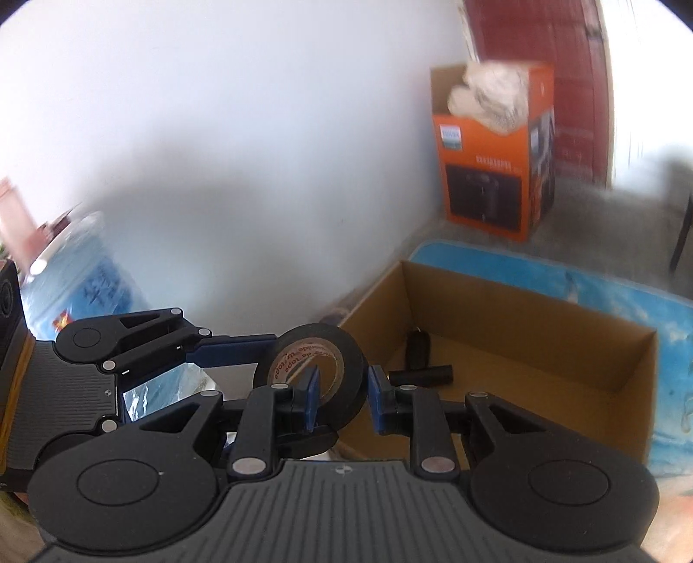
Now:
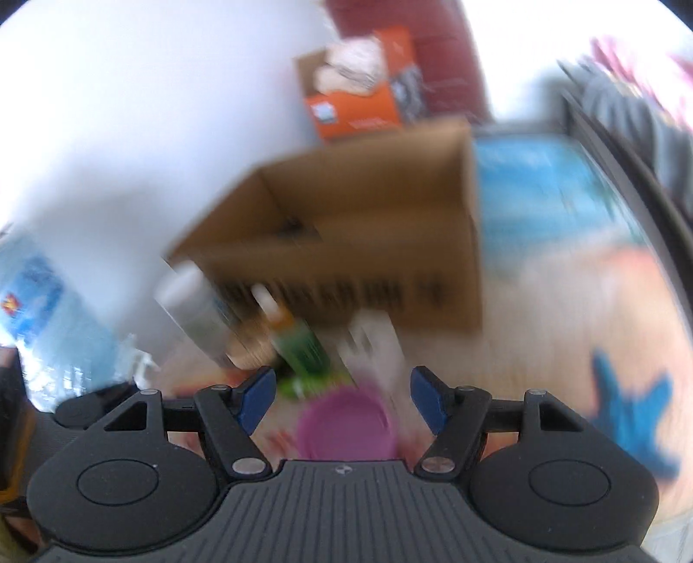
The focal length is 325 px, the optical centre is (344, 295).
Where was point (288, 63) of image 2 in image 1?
[422, 70]
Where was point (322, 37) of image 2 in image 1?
[459, 50]
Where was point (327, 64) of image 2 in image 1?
[465, 84]
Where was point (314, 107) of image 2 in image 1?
[441, 128]
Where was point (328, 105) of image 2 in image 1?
[457, 130]
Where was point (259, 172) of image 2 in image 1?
[402, 271]
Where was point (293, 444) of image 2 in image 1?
out of view
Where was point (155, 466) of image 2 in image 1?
on the gripper
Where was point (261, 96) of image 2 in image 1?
[387, 101]
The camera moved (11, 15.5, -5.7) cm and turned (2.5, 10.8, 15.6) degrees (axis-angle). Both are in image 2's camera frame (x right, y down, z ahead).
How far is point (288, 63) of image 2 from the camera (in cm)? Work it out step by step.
Match in image 1: (422, 70)
Lens distortion: too large to triangulate
Depth: about 120.3 cm
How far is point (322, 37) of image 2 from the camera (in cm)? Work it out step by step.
Match in image 1: (459, 50)
Lens distortion: too large to triangulate
Depth: about 140.0 cm
